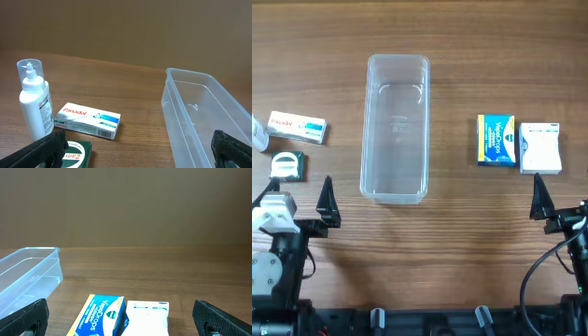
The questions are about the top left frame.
Q: What distance along the pointing axis separates the jaws from the Panadol box seen at x=88, y=120?
A: 0.157 metres
Q: What move in the plane perpendicular to the gripper's axis makes the tool tip face the green box seen at x=76, y=154 head-on?
A: left: 0.096 metres; down: 0.122 metres
Q: By how much, and which way, is the bottle seen at x=33, y=101 off to the side of the gripper?
A: left: 0.155 metres
Q: What lateral offset separates the Panadol box seen at x=88, y=120 from the gripper's fingertips?
A: left: 0.098 metres
